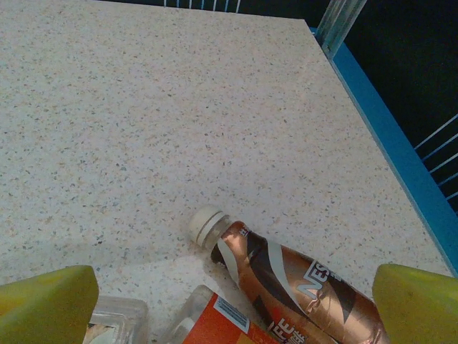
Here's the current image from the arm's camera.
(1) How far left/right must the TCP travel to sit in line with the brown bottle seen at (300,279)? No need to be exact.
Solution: 4 centimetres to the right.
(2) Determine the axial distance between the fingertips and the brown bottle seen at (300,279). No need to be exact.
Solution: 6 centimetres.
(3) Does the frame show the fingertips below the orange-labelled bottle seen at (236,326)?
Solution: No.
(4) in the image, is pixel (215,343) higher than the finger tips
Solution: No.
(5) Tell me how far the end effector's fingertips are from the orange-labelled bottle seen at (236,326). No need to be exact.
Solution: 8 centimetres.
